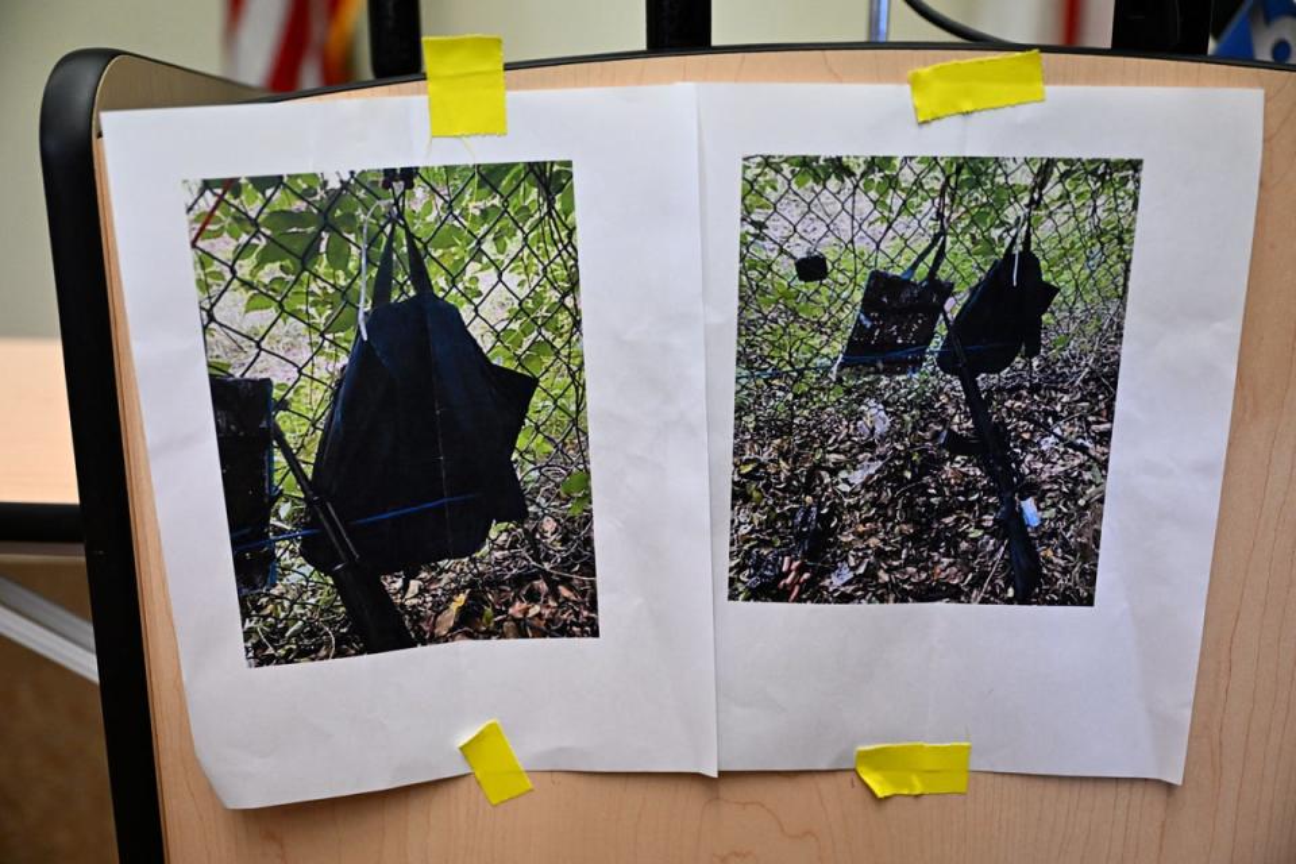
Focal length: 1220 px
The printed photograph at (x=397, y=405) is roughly 151 mm across.
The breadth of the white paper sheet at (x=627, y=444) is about 228 mm.
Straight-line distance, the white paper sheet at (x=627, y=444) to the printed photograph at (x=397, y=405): 96 mm.
